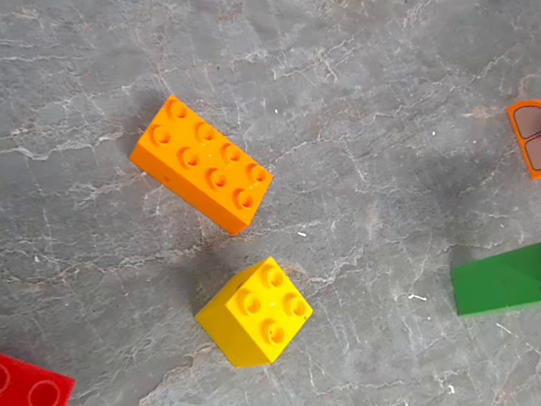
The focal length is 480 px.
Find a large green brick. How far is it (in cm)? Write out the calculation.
Pixel: (499, 282)
Endpoints: (495, 256), (508, 308)
Apparent size = sqrt((508 - 495)^2 + (308 - 256)^2) = 54 px
True size: about 3.1 cm
Depth = focal length * true size / apparent size = 480 * 3.1 / 54 = 27.6 cm
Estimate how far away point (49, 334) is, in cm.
19.6
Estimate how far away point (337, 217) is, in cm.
29.0
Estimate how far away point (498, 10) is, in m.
0.452
